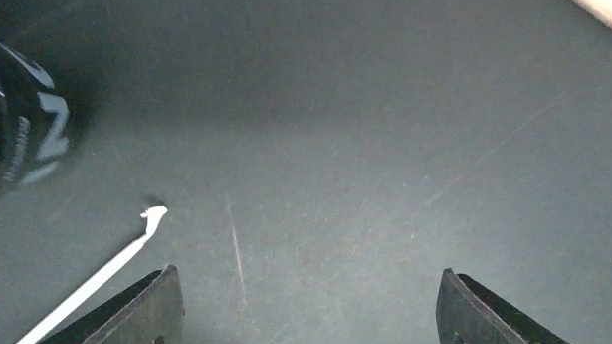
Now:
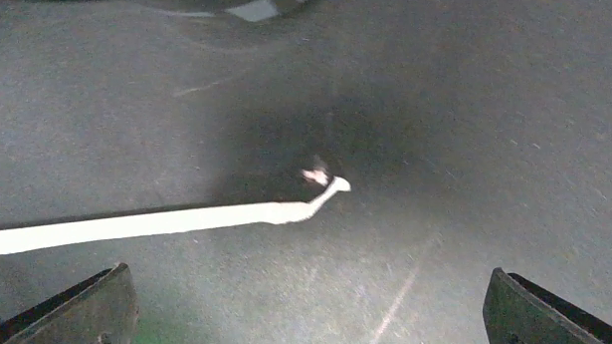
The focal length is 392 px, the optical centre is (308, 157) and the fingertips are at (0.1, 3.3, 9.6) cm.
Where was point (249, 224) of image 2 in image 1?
[131, 259]
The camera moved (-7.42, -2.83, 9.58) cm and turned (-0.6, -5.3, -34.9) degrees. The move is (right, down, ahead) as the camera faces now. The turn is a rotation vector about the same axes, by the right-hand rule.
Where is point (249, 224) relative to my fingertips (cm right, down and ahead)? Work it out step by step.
In image 1: (131, 259)
Lens distortion: small
Without the rotation = (131, 259) rotated by (0.6, 5.3, 34.9) degrees = (147, 147)
Disparity in x = 147 - 249 = -102 px
Pixels from centre = 147 - 308 = -161 px
Depth = (focal length * move right - pixels from centre * move ahead) / disparity = (392 * (-7.42) - (-161) * 9.58) / (-102) = (-2908.64 - (-1542.38)) / (-102) = -1366.26 / (-102) = 13.4 cm
Right of the camera = (x - centre x) * depth / focal length = (249 - 308) * 13.4 / 392 = -2.0 cm
Down from the camera = (y - centre y) * depth / focal length = (224 - 157) * 13.4 / 392 = 2.3 cm
From the fingertips = (right, down, depth) - fingertips = (-2.0, 2.3, 13.4) - (0.1, 3.3, 9.6) = (-2.1, -1.0, 3.8) cm
Is that point where the fingertips would close? no
